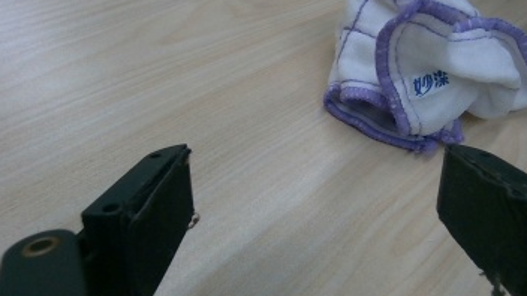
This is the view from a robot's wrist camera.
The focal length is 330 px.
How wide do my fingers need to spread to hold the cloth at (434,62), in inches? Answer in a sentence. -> The estimated width of the cloth at (434,62) is 4.3 in.
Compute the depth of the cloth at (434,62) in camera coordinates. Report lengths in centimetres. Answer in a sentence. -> The cloth at (434,62) appears at a camera distance of 15.2 cm.
